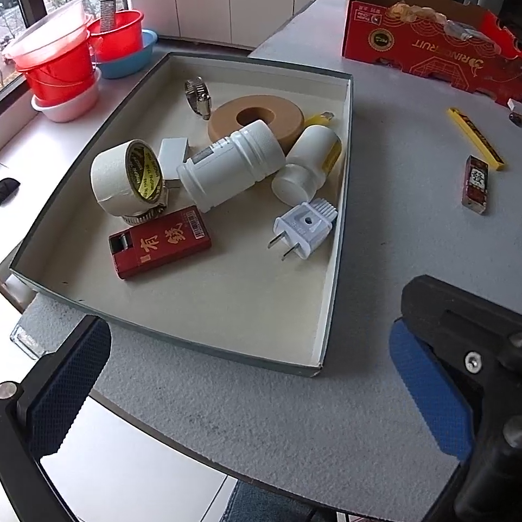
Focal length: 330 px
1. Reading the image from its right edge, does the white jar come later than the white bottle seen at column 310, row 163?
[a] yes
[b] no
a
2. Scanning this photo from top to bottom, which of the white plug or the metal clamp do you reach last?
[a] the metal clamp
[b] the white plug
b
3. From the camera's angle, does the metal clamp head right if it's pushed away from the white bottle seen at column 310, row 163?
[a] no
[b] yes
a
4. Would shoving the red box seen at column 160, row 241 leftward bring it closer to the middle of the picture?
[a] yes
[b] no
b
5. For a viewer looking at a mirror reflection of this photo, which item sits on the right-hand side, the white plug or the tape roll?
[a] the tape roll
[b] the white plug
a
6. If the white plug and the metal clamp were packed into a tray keeping their left-to-right order from the photo, which end would the metal clamp go in, right or left?
[a] right
[b] left
b
